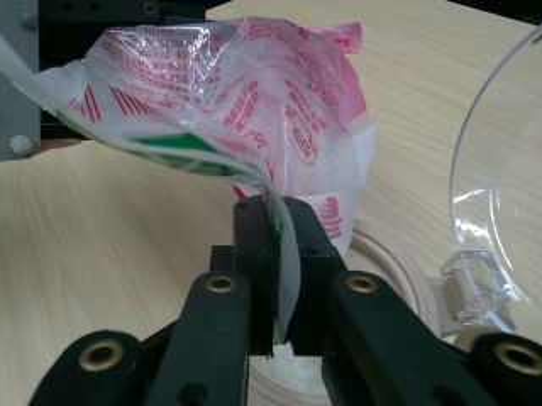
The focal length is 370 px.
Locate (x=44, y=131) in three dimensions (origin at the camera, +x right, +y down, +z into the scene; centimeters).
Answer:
(-10.0, -3.2, 15.3)

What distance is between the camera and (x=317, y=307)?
0.079m

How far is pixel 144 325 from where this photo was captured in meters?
0.219

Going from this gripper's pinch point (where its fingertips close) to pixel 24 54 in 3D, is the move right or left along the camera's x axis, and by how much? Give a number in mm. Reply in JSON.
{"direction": "left", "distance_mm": 66}

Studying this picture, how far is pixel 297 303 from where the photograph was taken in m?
0.078

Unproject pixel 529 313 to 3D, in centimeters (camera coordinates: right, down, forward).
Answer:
(14.2, 6.1, 21.7)

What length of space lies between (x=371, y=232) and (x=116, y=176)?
247mm

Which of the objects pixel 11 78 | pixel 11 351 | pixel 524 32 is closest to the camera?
pixel 11 78

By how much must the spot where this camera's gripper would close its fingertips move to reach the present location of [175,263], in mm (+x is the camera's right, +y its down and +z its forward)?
(-64, 35, 136)

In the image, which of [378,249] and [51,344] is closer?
[378,249]

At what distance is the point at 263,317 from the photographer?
0.079 metres

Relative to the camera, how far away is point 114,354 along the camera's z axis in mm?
55

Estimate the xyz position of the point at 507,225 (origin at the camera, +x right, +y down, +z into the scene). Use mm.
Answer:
(154, 15, 256)

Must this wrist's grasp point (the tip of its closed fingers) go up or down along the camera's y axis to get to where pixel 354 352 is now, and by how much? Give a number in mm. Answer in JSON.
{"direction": "down", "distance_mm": 18}

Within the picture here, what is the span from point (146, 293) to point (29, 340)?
0.076 metres

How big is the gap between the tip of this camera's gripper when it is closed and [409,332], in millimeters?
58

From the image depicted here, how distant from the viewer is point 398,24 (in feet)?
1.491

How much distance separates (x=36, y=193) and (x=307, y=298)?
1.002 ft

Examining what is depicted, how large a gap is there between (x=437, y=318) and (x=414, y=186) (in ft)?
0.571

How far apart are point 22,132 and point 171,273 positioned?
15.7cm

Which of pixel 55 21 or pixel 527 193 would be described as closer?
pixel 55 21

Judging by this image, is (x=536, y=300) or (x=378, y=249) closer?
(x=378, y=249)

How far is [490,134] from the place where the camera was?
0.118 metres

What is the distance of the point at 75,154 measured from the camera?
0.330 meters

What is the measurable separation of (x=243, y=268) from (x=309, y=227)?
2.2cm

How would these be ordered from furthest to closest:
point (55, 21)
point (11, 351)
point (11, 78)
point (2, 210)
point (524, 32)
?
point (524, 32) > point (2, 210) > point (11, 351) > point (55, 21) > point (11, 78)

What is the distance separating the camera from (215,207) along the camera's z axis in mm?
279
